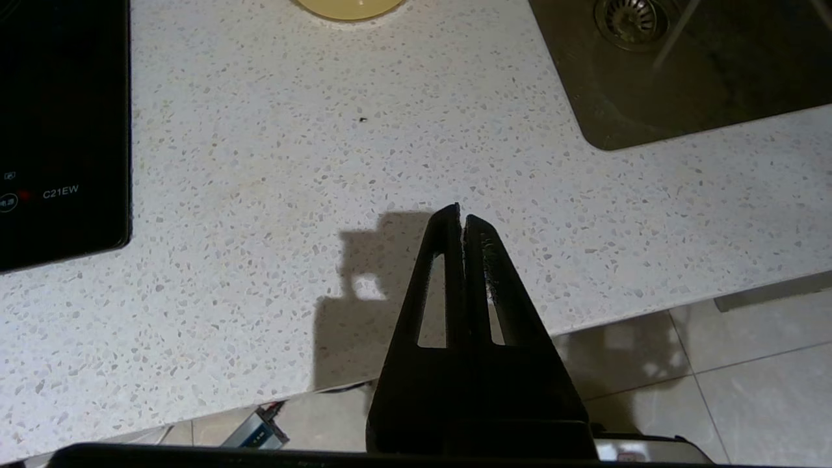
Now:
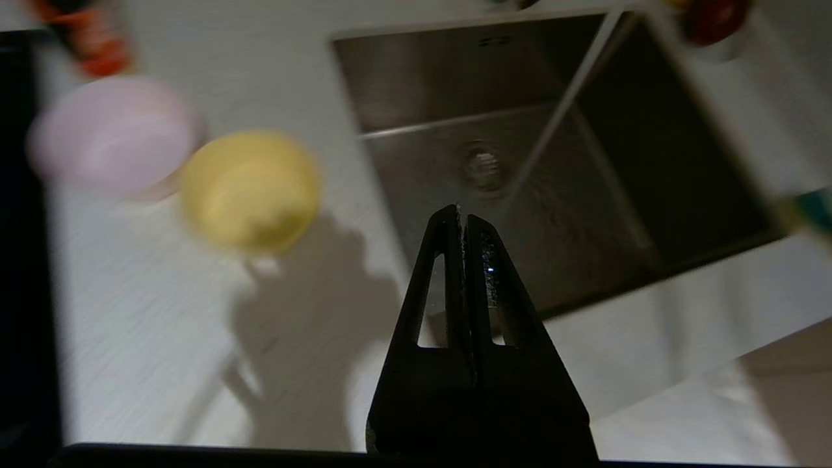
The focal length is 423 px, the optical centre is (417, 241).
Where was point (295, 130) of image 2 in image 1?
out of view
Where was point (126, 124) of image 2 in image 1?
out of view
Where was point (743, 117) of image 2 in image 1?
out of view
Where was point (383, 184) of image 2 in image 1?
hidden
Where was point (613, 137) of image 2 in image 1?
out of view
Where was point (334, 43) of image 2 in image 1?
out of view
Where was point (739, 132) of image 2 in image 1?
out of view
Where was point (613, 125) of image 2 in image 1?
out of view
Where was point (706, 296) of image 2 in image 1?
out of view
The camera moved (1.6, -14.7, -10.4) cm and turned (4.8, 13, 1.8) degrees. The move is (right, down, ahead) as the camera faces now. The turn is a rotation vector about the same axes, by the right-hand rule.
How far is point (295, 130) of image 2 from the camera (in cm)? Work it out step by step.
Match in image 1: out of view, so can't triangulate
Estimated depth ≈ 45.8 cm
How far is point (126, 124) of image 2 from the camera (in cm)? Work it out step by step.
Match in image 1: out of view, so can't triangulate
Estimated depth ≈ 41.9 cm
